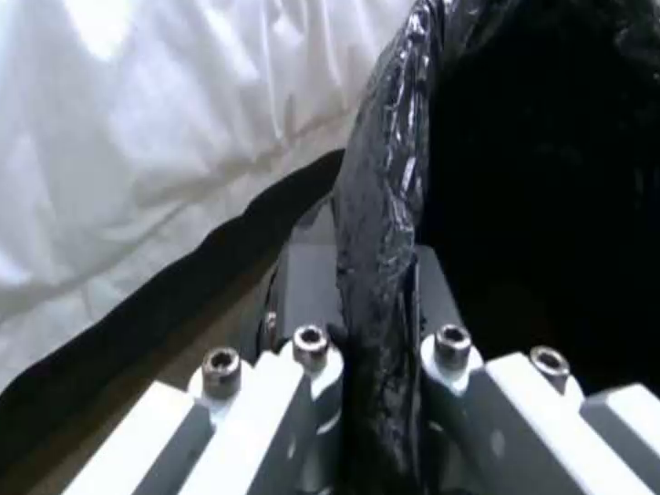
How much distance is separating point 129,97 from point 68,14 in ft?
0.179

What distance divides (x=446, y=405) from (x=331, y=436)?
0.024 meters

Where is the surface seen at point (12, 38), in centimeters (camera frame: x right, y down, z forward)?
(-16.4, -8.1, 21.8)

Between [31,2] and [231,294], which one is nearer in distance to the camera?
[31,2]

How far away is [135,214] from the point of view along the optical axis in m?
0.323

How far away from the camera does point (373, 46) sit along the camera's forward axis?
571 mm

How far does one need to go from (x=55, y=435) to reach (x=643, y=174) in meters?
0.424

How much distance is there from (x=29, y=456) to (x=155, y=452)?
361 mm

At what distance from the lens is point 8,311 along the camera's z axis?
254mm

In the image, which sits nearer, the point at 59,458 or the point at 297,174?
the point at 59,458

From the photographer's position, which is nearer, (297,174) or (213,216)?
(213,216)

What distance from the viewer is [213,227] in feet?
1.429

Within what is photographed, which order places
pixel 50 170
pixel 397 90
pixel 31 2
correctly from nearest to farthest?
pixel 397 90
pixel 31 2
pixel 50 170

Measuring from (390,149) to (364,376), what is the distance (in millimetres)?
42

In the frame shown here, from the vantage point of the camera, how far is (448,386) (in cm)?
8.7

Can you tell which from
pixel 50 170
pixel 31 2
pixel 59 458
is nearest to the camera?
pixel 31 2

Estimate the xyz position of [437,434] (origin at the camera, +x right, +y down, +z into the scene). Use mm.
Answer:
(22, 29, 93)

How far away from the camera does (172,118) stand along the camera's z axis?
0.326 m

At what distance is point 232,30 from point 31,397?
26.2 cm

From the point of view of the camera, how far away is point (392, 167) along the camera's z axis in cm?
10.9

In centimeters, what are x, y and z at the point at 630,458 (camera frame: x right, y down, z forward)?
(4.8, 2.5, 7.3)

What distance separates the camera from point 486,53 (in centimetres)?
16.1

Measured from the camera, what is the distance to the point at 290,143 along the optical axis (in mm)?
506
